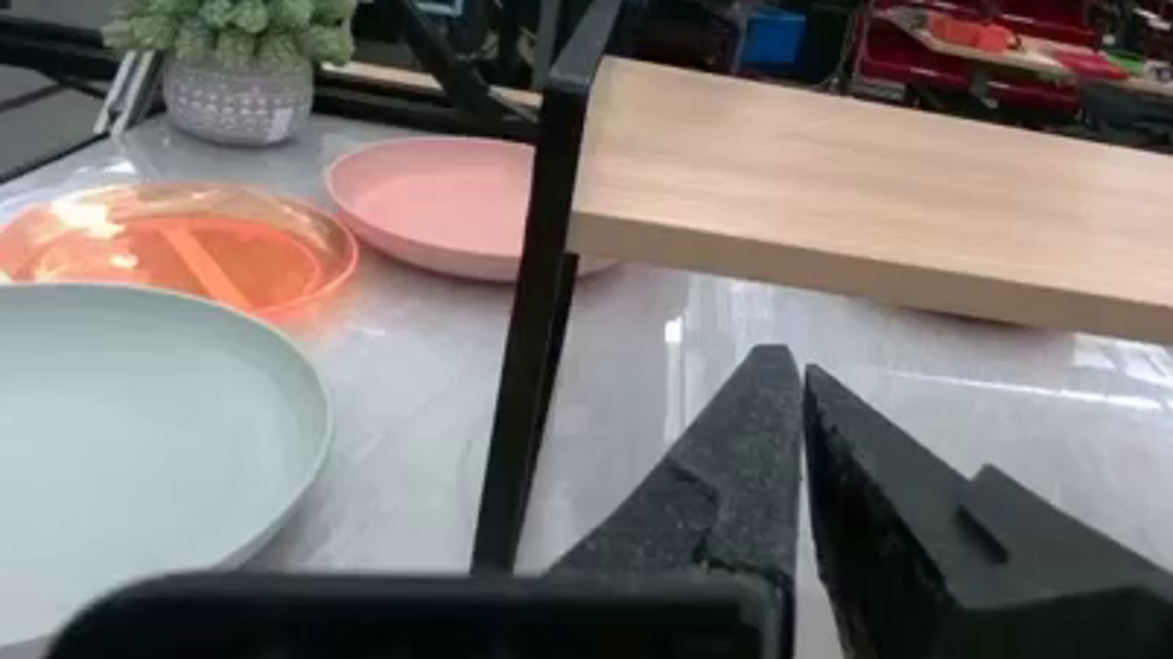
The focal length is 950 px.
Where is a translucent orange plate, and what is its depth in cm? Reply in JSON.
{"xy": [231, 243], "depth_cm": 48.3}
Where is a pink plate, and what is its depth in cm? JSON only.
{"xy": [433, 193], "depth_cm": 60.3}
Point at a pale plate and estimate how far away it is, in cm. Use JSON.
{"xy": [36, 444], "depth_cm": 32.8}
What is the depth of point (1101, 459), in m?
0.455
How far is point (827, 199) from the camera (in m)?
0.271
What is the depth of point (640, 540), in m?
0.064
